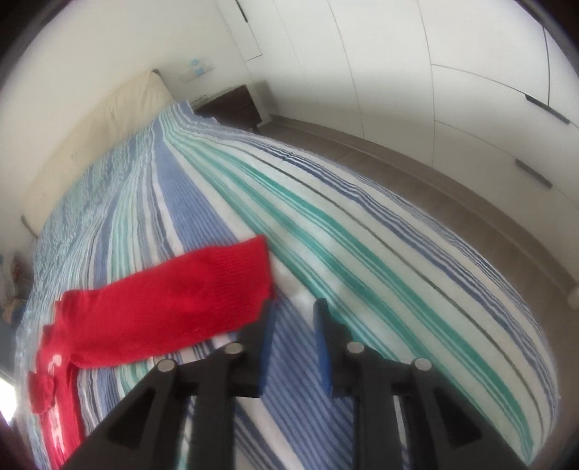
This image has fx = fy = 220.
In camera coordinates, the point at (257, 373) has a depth of 7 centimetres.
In camera coordinates, the point at (153, 211) has a depth of 29 centimetres.
In camera coordinates, the point at (432, 107) has a depth of 49 centimetres.
In camera coordinates, the point at (148, 245) has a depth of 24 centimetres.
In camera coordinates, the point at (333, 427) has a depth of 9 centimetres.
